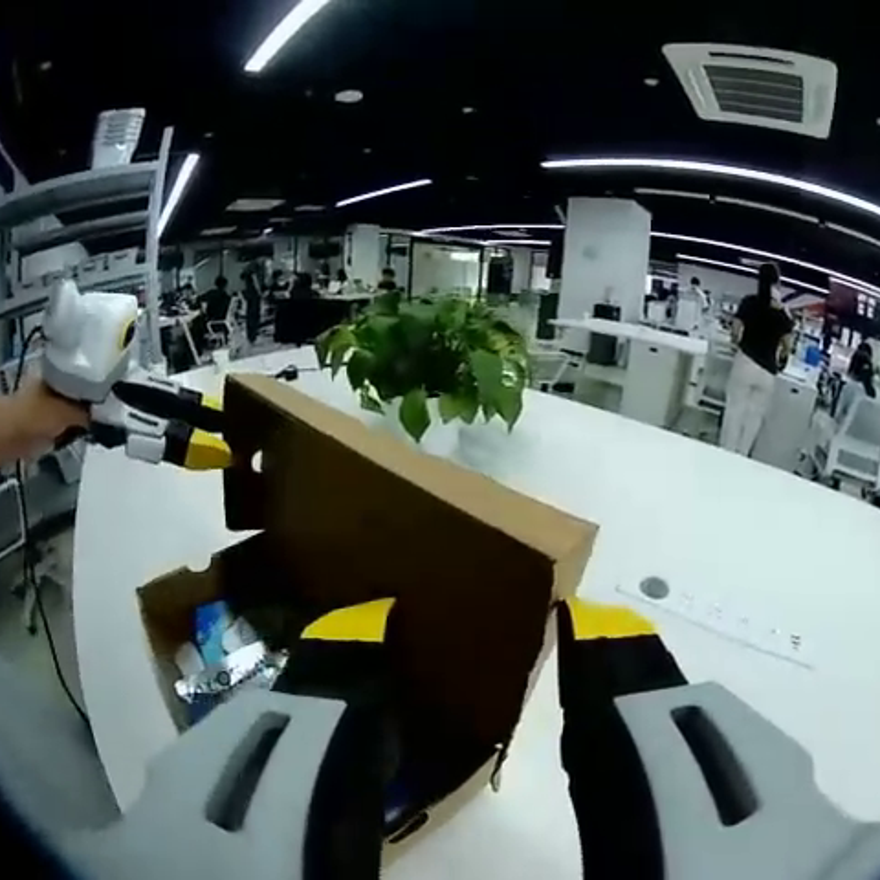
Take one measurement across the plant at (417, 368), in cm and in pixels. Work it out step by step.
Real span ≈ 35.5 cm
Endpoints: (320, 360), (526, 377)
Span in the image = √((526 - 320)² + (377 - 360)²) = 207 px
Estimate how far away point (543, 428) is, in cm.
87.4
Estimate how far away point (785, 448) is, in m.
2.108
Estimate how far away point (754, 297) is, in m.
1.938
